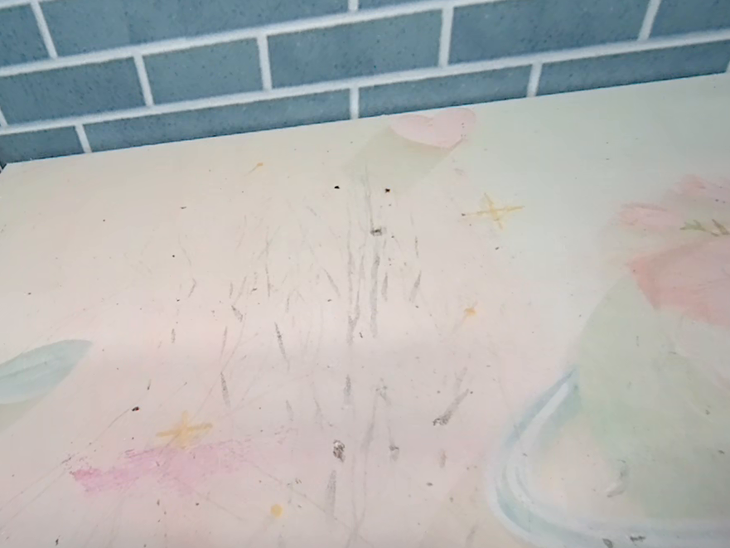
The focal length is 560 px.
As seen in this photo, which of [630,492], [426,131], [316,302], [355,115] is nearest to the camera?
[630,492]

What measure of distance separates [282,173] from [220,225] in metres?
0.059

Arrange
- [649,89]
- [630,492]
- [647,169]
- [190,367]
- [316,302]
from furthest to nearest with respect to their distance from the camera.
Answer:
[649,89], [647,169], [316,302], [190,367], [630,492]

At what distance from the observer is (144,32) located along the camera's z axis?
15.59 inches

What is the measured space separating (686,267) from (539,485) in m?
0.135

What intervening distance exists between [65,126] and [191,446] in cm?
32.5

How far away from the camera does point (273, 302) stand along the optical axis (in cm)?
27.7

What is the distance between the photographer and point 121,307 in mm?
277

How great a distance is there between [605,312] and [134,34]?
0.343m

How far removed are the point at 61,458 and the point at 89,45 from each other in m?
0.303

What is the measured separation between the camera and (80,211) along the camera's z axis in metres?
0.345

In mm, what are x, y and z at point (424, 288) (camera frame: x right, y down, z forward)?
(25, 9, 283)

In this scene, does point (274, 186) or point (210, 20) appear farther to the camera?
point (210, 20)

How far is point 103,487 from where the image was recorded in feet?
0.651

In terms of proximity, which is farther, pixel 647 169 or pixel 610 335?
pixel 647 169

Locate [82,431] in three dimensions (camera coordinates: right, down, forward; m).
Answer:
(-0.123, 0.064, 0.218)

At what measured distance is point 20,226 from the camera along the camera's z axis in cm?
33.5

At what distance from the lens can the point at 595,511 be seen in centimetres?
19.9

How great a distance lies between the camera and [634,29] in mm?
432

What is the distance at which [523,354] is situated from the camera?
0.251 meters

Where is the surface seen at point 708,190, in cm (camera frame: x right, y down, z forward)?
(16.6, -3.5, 33.3)

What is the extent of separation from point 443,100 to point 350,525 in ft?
1.078

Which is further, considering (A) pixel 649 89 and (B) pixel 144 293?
(A) pixel 649 89
